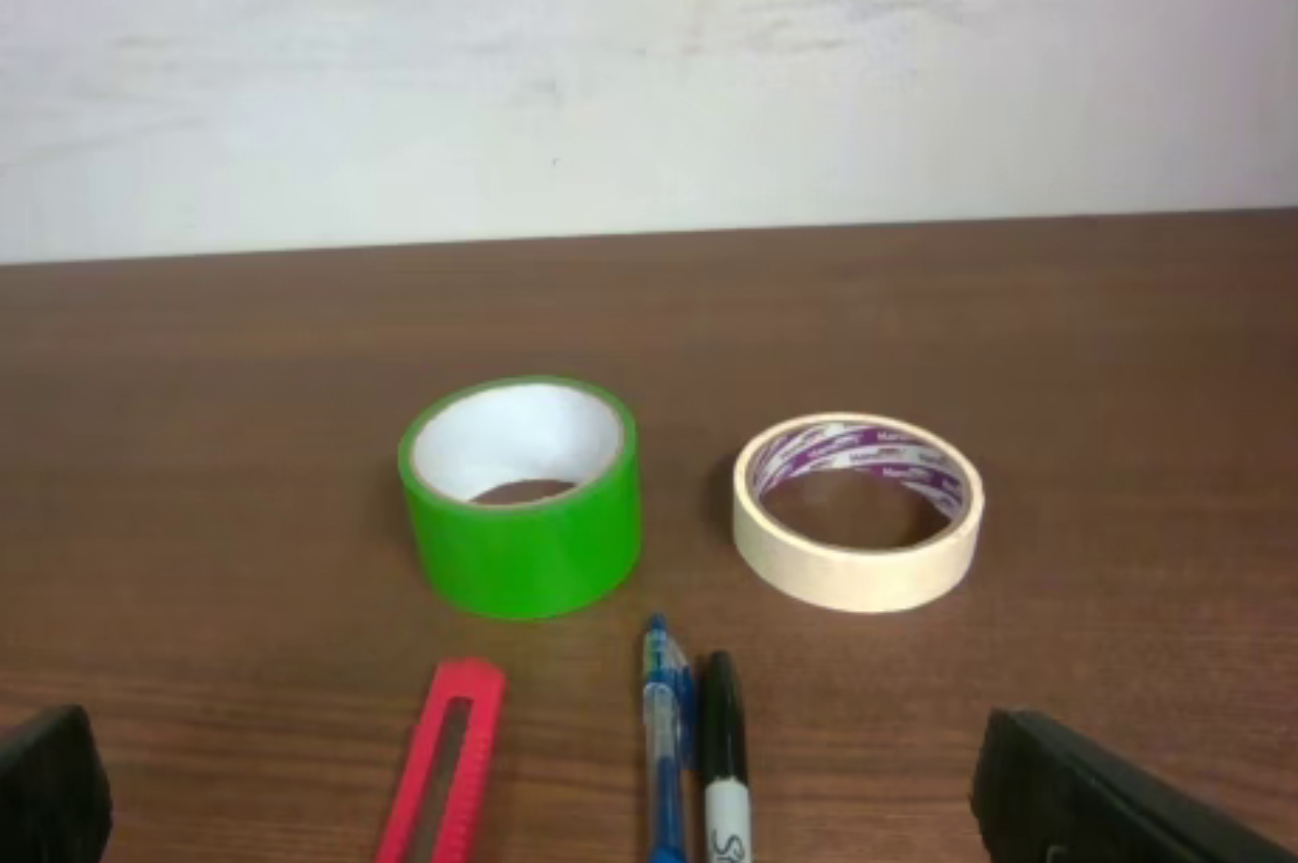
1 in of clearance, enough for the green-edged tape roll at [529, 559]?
no
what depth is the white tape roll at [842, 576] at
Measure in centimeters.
approx. 31.9 cm
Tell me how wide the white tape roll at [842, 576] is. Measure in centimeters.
approx. 8.7 cm
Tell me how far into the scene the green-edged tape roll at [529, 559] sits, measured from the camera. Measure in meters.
approx. 0.322 m
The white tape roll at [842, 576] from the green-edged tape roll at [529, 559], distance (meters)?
approx. 0.109 m
